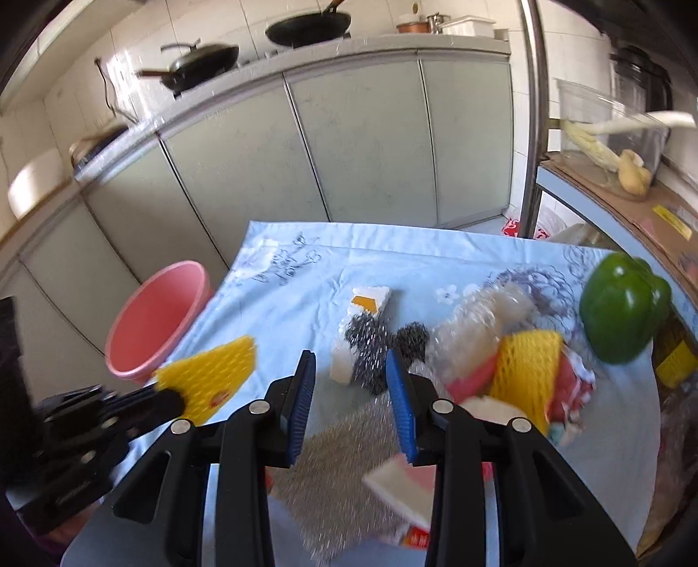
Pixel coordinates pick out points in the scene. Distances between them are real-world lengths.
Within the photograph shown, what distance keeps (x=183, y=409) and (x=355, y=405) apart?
0.408 feet

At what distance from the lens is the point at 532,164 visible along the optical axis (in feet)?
1.210

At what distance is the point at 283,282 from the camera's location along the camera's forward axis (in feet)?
1.005

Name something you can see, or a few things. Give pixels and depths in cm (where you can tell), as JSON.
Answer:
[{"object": "bell pepper", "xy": [624, 305]}, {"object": "steel wool ball", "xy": [384, 345]}, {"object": "pink bucket", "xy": [152, 323], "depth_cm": 40.2}]

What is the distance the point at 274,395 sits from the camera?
0.285 ft

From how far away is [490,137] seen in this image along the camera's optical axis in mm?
775

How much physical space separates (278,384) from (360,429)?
8.3 cm

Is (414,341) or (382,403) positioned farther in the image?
(414,341)

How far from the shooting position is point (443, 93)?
2.120 ft

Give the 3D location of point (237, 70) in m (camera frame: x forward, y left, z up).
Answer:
(0.480, 0.294, 0.564)

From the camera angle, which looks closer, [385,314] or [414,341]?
[414,341]

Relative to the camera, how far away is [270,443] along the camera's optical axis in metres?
0.065

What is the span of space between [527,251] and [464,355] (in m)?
0.162

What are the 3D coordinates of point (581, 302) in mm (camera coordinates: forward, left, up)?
(185, -219, -14)

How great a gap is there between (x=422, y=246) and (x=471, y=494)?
10.49 inches

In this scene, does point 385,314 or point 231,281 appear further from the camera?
point 231,281

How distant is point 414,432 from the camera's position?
0.229 feet

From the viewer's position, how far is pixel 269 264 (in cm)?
33.1
